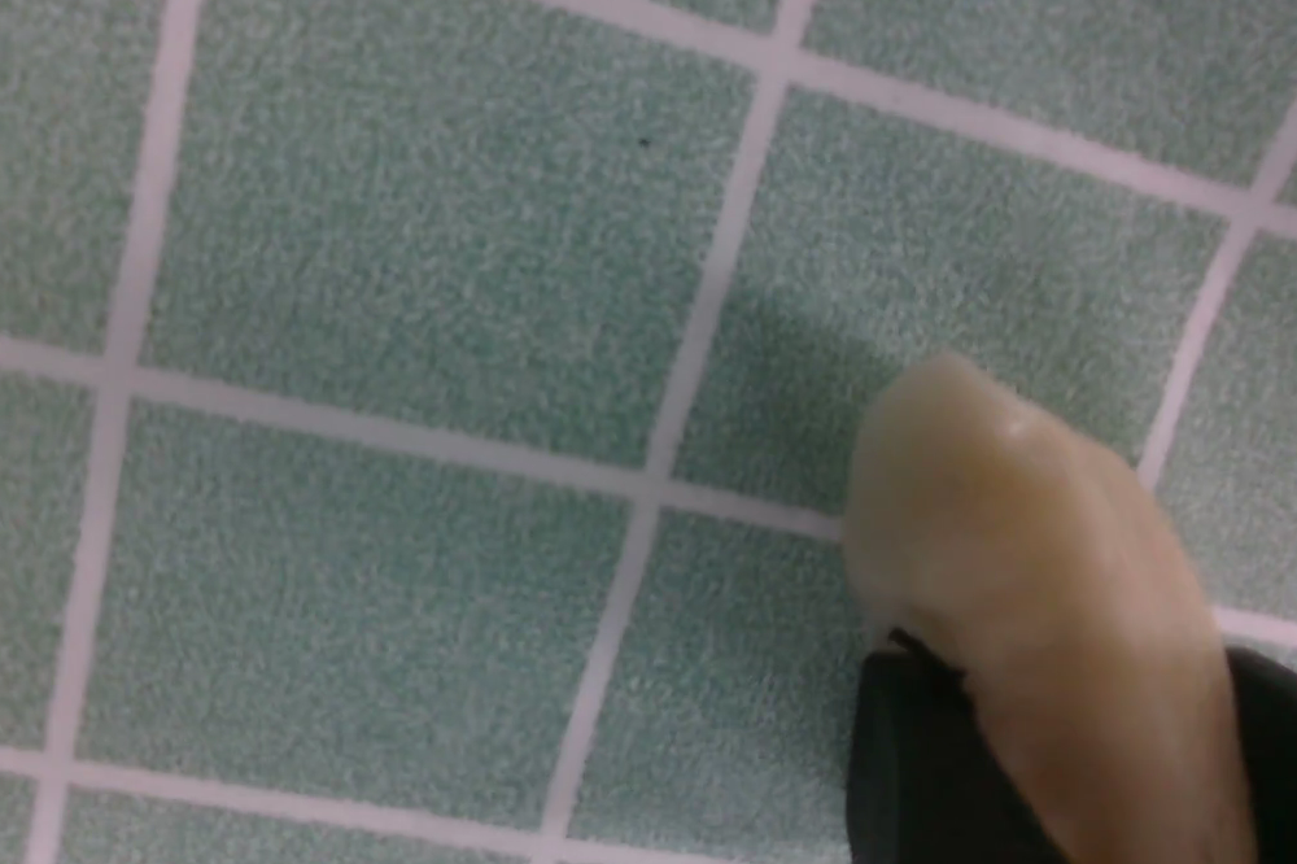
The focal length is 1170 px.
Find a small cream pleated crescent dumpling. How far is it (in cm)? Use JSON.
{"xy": [1012, 554], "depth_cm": 9.9}
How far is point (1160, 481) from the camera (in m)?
0.116
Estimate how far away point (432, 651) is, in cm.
11.1
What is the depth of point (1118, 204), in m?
0.107
